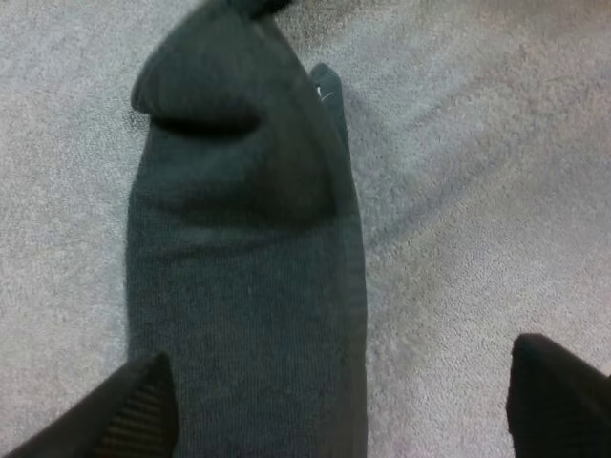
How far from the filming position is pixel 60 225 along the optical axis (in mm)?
349

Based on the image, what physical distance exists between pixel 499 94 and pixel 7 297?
13.50 inches

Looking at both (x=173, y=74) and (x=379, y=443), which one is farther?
(x=173, y=74)

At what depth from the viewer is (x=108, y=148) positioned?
0.369 meters

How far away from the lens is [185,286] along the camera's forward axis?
0.994 feet

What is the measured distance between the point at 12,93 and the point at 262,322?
0.227 meters

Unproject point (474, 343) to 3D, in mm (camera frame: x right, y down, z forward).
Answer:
(95, 63, 355)

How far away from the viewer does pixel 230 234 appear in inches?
12.91

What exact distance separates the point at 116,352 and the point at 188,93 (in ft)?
0.541

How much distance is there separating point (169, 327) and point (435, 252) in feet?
0.565

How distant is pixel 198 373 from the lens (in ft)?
0.937

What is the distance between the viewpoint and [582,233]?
1.273 ft

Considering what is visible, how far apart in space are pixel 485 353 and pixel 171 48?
11.09 inches

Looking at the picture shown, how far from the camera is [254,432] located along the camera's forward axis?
0.919 ft

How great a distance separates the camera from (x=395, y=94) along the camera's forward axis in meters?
0.404

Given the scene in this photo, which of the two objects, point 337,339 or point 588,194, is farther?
point 588,194

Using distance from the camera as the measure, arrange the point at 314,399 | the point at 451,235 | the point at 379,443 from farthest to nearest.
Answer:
the point at 451,235 → the point at 379,443 → the point at 314,399

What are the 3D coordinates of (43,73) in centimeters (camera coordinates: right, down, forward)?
(-17.8, -10.7, 38.0)

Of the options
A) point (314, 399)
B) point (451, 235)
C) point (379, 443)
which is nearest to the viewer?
point (314, 399)

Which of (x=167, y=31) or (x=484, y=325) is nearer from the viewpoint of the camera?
(x=484, y=325)

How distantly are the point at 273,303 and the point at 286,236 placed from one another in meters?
0.055

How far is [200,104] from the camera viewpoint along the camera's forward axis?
368 millimetres

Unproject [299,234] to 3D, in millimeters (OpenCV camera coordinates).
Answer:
(-11, -3, 358)
